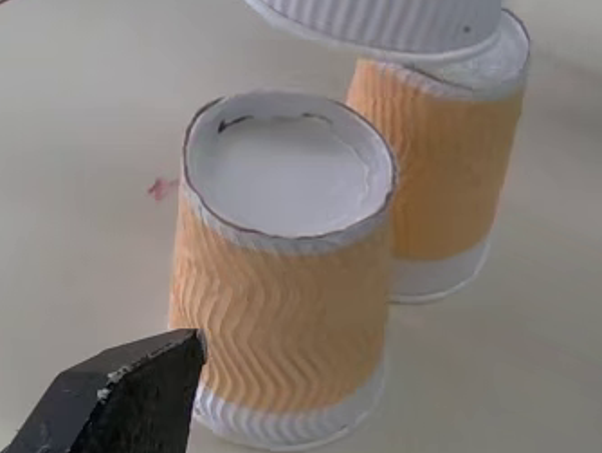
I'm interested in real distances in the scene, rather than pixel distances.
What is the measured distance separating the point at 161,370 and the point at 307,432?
0.433ft

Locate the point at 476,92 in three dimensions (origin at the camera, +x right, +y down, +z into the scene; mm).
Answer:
(50, -38, 202)

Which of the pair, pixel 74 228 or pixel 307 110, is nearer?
pixel 307 110

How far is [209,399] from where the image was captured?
20.4 cm

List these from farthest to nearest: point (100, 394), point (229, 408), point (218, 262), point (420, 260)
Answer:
1. point (420, 260)
2. point (229, 408)
3. point (218, 262)
4. point (100, 394)

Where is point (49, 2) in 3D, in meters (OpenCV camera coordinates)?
(-0.114, -0.101, 0.353)

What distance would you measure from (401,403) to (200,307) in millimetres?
79

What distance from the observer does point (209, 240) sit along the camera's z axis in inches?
6.56

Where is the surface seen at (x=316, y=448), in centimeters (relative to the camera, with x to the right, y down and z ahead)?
(0.5, 6.7, 21.2)

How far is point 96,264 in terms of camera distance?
0.825 ft

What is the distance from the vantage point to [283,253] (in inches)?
6.39

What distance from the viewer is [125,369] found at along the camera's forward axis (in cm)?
7.9

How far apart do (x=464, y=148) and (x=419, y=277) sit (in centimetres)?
5.2

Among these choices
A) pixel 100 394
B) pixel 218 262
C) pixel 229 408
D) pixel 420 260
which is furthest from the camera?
pixel 420 260

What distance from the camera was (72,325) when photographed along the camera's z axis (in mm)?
235

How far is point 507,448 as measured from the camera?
215 millimetres

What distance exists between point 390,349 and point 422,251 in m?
0.035

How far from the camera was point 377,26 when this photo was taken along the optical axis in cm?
16.8

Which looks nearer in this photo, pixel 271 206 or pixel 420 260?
pixel 271 206

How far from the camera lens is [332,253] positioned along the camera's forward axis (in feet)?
0.548

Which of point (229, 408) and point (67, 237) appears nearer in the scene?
point (229, 408)

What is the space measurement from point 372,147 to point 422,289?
82 mm

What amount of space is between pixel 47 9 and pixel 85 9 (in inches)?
0.63
